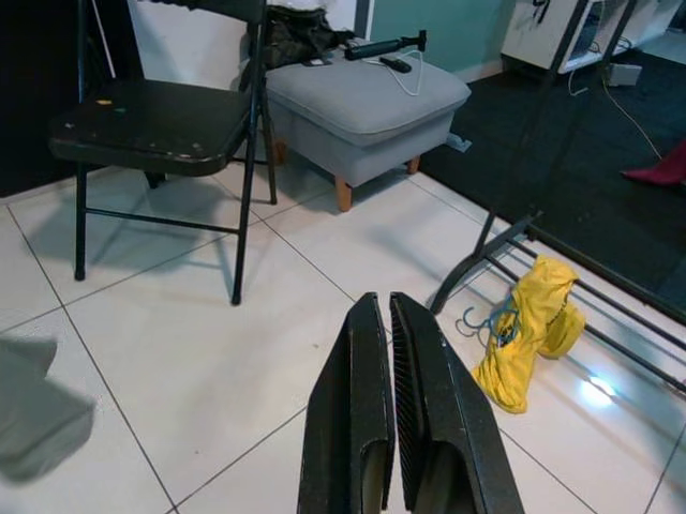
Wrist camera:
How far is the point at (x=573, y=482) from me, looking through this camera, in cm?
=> Depth: 83.5 cm.
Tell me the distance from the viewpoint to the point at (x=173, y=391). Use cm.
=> 87.5 cm from the camera.
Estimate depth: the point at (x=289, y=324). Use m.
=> That's 1.019 m.
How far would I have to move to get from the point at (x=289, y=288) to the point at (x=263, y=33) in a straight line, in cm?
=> The distance is about 58.3 cm.
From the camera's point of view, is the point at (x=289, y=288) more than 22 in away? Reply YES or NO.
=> YES
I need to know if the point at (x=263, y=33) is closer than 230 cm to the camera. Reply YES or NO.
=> YES
